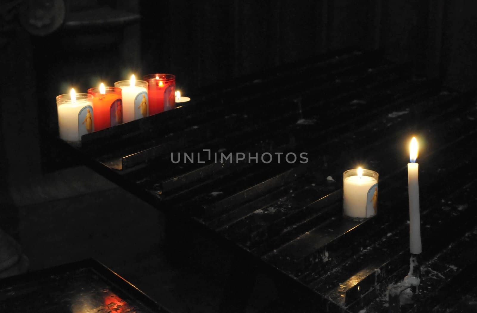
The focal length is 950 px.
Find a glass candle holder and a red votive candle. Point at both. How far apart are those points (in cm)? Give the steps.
Glass candle holder: pixel (75, 116), depth ≈ 155.0 cm
Red votive candle: pixel (106, 106), depth ≈ 160.5 cm
Offset in the image plane ≈ 4.8 cm
Depth offset = 160.5 - 155.0 = 5.5 cm
Total distance = √(offset in the image plane² + depth offset²) = √(4.8² + 5.5²) = 7.3 cm
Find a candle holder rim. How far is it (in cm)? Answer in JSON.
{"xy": [68, 97], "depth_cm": 160.5}
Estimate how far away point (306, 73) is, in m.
1.847
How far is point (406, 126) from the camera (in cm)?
162.7
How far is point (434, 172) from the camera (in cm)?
146.3
